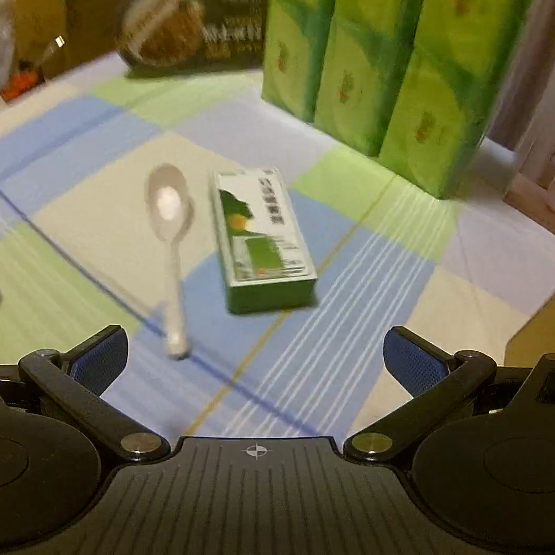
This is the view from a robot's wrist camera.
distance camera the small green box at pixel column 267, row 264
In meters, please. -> 0.249m
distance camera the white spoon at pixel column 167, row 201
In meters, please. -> 0.324m
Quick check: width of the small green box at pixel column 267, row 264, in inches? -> 2.2in
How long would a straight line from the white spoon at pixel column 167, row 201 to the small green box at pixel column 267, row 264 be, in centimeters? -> 11.8cm
